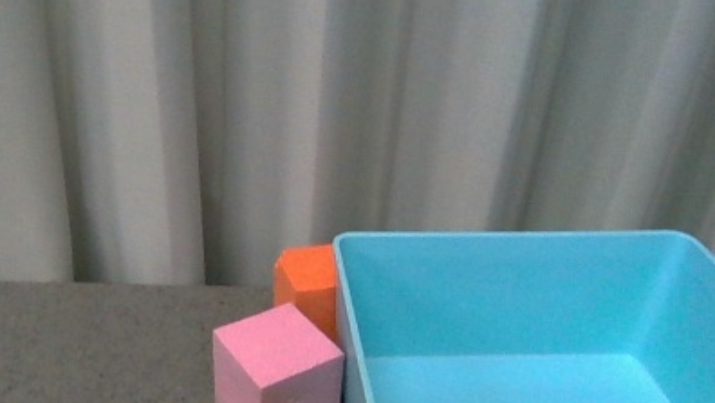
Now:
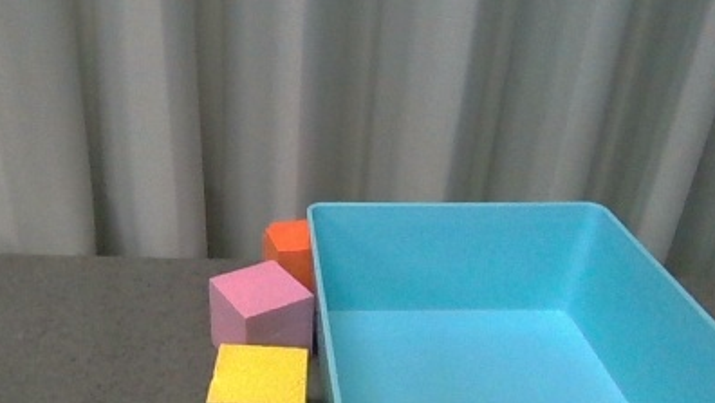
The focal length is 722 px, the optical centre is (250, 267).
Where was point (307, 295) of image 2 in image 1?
[335, 353]
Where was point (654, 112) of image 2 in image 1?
out of view
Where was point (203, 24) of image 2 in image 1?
[201, 7]
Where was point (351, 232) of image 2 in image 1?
[384, 265]
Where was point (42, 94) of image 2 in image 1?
[4, 94]
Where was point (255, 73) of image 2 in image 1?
[264, 66]
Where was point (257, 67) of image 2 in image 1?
[266, 60]
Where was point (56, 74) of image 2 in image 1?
[22, 69]
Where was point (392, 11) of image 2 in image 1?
out of view
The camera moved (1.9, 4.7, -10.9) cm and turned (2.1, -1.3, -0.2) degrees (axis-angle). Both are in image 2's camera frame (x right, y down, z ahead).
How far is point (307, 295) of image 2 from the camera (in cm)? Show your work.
In image 1: (335, 353)
Lens distortion: small
Corrected for the turn = (335, 353) rotated by (-2.1, 1.3, 0.2) degrees = (352, 381)
Disparity in y = 381 − 295 = 86 px
Pixels from centre = 381 − 267 = 114 px
Depth = (focal length × move down − pixels from centre × move ahead) / disparity = (722 × 4.7 − 114 × (-10.9)) / 86 = (3393.4 − (-1242.6)) / 86 = 4636 / 86 = 53.9 cm
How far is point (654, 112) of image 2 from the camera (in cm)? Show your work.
In image 1: out of view, so can't triangulate
Depth ≈ 66.7 cm
